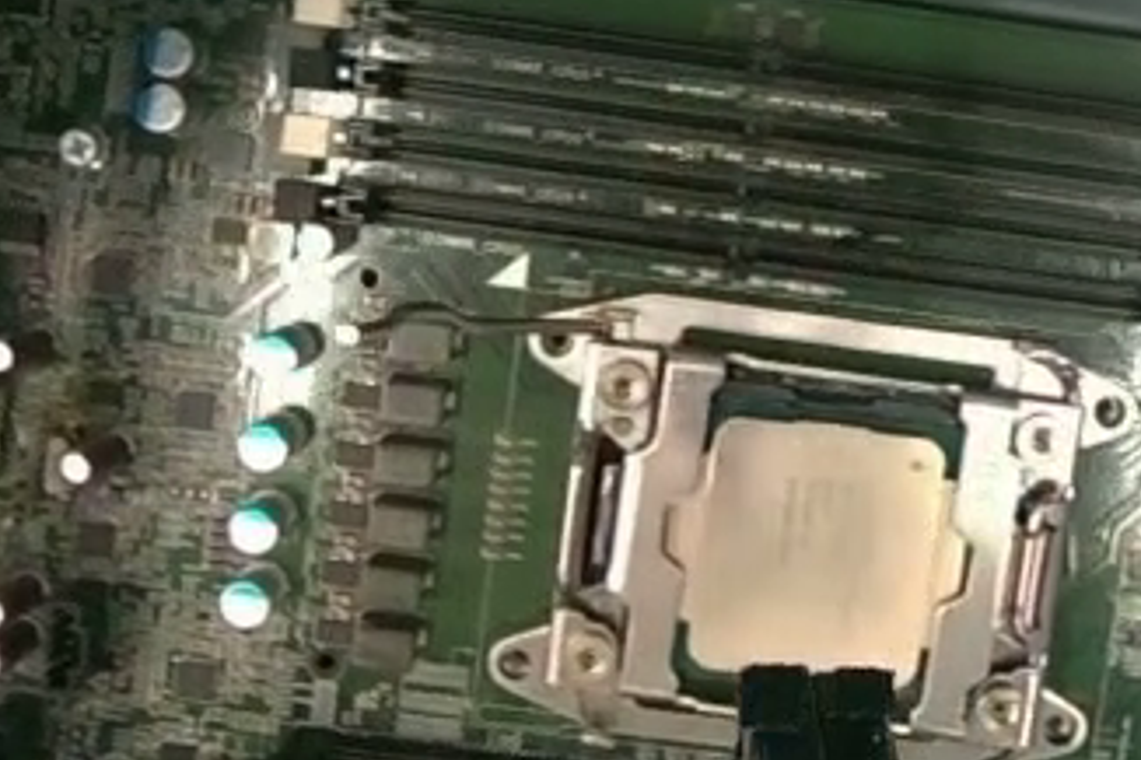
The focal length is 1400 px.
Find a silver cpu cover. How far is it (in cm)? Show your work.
Position in the image: (873, 520)
Edges: (570, 509), (1057, 560)
Size in the image = sqrt((1057 - 570)^2 + (560 - 509)^2) = 490 px
Actual size ≈ 8.1 cm
Distance from the camera = focal length * actual size / size in the image = 1400 * 8.1 / 490 = 23.1 cm
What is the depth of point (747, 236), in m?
0.231
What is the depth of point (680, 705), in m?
0.235
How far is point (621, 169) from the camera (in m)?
0.230
